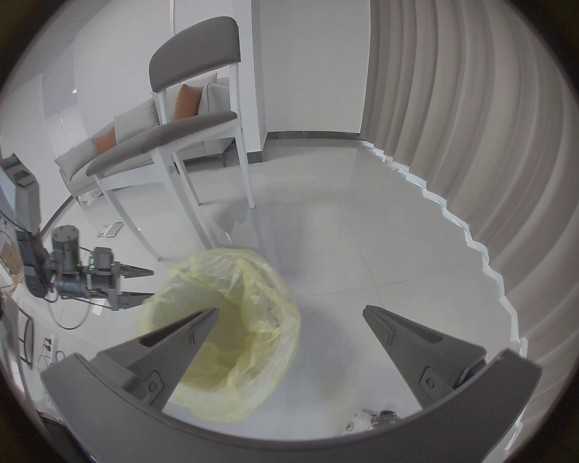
**Question:** The spot at pixel [216, 201] — depth?
**Answer:** 0.813 metres

**Question:** The spot at pixel [376, 104] — depth?
**Answer:** 1.219 metres

**Question:** The spot at pixel [331, 343] — depth?
**Answer:** 0.348 metres

